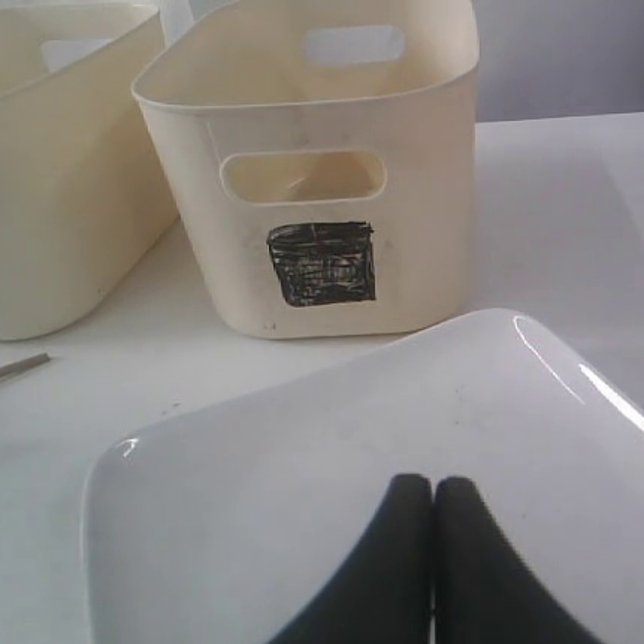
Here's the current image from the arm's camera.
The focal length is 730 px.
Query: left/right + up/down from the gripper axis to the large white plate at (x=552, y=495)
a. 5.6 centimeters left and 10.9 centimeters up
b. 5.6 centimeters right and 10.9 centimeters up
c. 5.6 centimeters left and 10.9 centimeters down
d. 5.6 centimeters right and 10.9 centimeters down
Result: d. 5.6 centimeters right and 10.9 centimeters down
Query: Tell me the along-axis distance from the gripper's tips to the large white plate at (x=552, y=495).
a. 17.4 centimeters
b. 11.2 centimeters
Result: a. 17.4 centimeters
